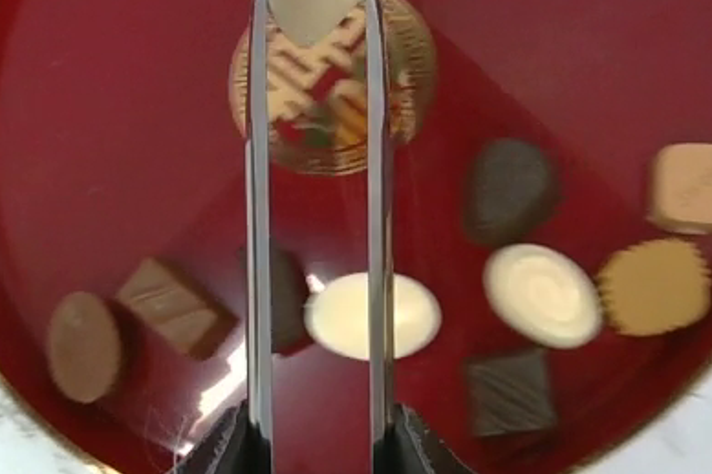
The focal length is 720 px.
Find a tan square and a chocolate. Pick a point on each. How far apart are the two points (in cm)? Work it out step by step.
Tan square: at (698, 180), depth ≈ 21.4 cm
Chocolate: at (511, 198), depth ≈ 21.8 cm
Gap across the image ≈ 5.6 cm
Depth gap = 21.8 − 21.4 = 0.4 cm
Straight-line distance = √(gap across the image² + depth gap²) = √(5.6² + 0.4²) = 5.6 cm
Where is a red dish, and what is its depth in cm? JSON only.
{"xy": [601, 26], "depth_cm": 23.3}
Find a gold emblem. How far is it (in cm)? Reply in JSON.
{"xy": [317, 85], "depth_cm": 24.7}
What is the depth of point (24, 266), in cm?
26.1
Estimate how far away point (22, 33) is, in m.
0.270
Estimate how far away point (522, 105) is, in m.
0.235
